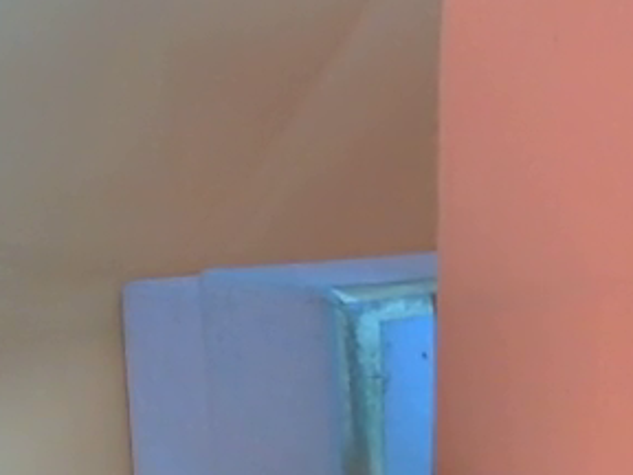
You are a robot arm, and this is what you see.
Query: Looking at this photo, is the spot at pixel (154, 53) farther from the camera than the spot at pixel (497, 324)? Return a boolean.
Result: true
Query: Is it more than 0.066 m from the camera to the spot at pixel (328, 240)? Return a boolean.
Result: true
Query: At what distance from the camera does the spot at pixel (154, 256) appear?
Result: 0.141 m or so.
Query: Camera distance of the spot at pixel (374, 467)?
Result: About 0.077 m from the camera.
